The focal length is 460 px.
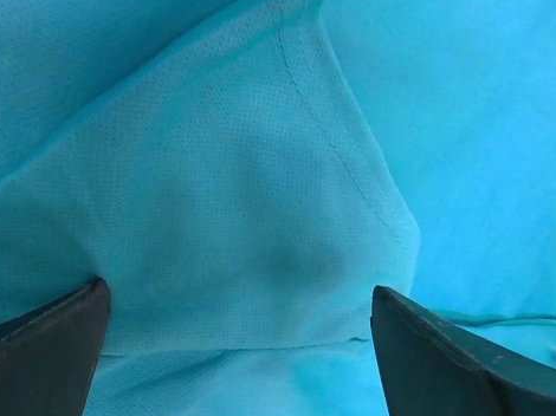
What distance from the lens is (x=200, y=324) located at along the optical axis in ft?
0.535

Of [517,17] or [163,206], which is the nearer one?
[163,206]

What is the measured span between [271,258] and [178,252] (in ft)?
0.118

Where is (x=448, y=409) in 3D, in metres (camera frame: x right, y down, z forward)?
(0.033, 0.039, 0.087)

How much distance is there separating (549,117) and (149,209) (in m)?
0.201

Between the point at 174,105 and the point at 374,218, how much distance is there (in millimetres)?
95

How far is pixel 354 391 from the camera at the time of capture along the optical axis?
229 millimetres

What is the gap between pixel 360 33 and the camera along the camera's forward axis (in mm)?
160

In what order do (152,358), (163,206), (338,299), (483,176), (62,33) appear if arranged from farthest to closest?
(483,176), (338,299), (152,358), (163,206), (62,33)

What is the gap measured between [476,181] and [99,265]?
17.5 cm

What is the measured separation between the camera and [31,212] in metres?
0.124

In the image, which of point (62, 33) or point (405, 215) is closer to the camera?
point (62, 33)

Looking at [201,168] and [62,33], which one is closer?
[62,33]

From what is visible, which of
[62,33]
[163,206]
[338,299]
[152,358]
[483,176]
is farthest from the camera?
[483,176]

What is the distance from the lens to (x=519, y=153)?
0.234 metres

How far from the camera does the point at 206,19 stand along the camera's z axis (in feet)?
0.433

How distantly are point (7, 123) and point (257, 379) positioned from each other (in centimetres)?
13.9

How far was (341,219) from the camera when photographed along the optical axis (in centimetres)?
17.8

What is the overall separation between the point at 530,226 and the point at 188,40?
0.226 m

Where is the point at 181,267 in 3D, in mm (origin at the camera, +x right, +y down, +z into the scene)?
(-32, 20, 153)

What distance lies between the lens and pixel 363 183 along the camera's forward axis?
0.182 m

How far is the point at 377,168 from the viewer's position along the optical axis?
0.603 feet

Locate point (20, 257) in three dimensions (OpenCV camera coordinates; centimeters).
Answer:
(-7.3, 1.4, 12.7)
